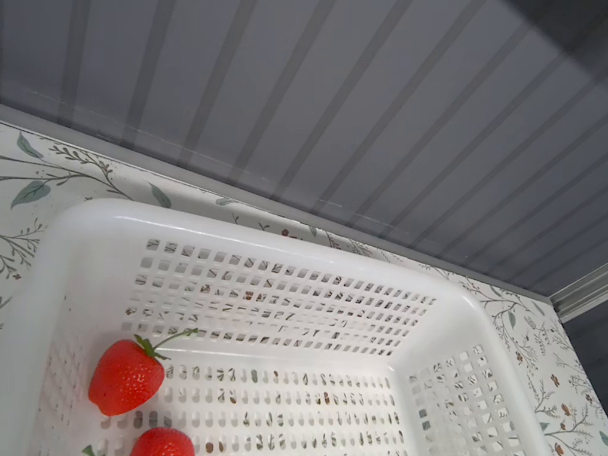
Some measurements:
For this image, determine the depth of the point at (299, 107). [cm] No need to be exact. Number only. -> 41
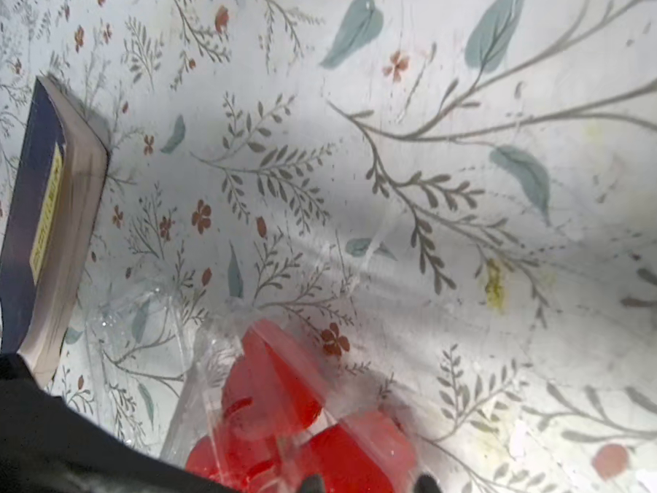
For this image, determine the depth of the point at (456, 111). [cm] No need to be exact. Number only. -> 16
